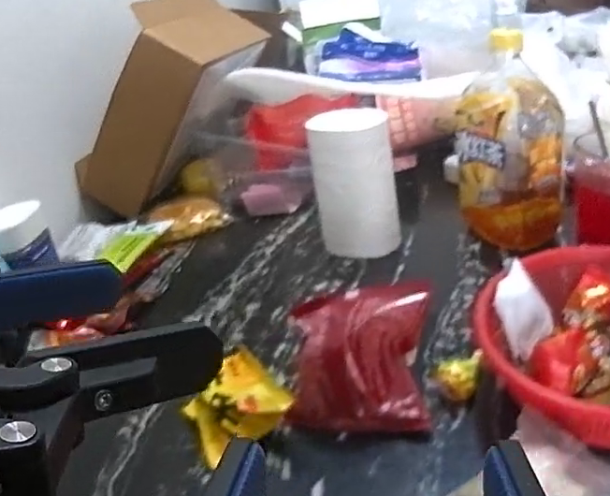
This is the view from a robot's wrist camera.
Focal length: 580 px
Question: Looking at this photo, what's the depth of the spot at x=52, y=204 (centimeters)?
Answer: about 66.9 cm

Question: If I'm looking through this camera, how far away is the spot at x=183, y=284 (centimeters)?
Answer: about 56.2 cm

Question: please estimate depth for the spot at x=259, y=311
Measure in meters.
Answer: about 0.496 m

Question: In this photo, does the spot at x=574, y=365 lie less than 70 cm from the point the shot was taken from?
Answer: yes

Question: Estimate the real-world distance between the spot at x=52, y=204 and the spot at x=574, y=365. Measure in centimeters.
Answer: about 61.3 cm

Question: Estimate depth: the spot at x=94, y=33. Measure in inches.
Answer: about 28.8 in

